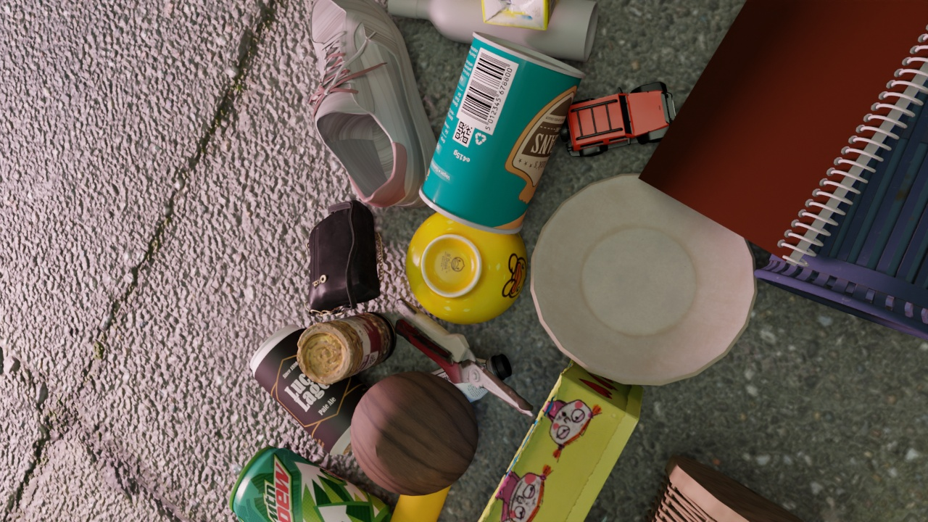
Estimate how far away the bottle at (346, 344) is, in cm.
63.7
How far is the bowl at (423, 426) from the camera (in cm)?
60.5
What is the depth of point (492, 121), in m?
0.528
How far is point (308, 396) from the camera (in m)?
0.632
